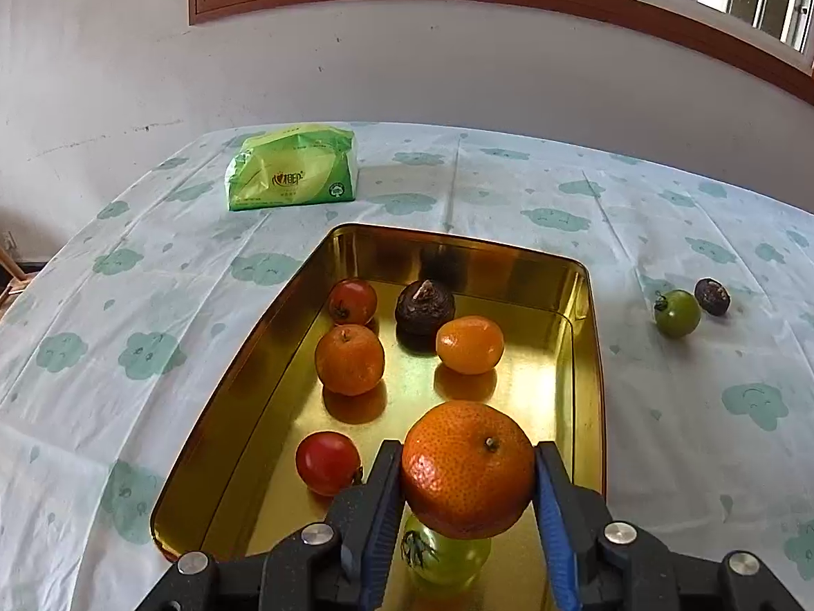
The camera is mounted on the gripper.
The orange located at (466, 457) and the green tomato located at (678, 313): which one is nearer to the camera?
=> the orange
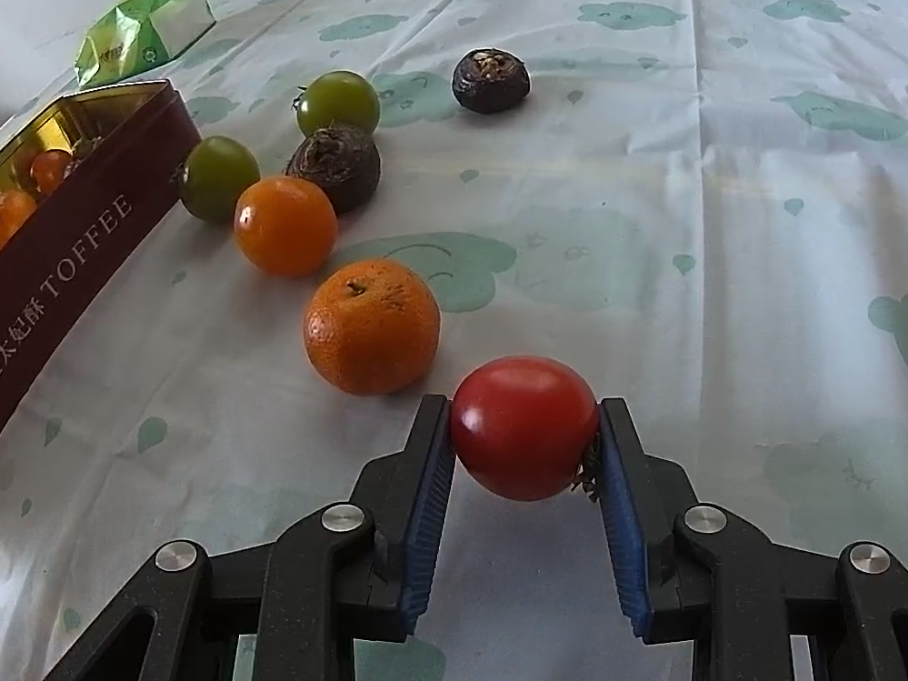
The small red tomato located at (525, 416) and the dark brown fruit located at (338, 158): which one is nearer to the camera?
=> the small red tomato
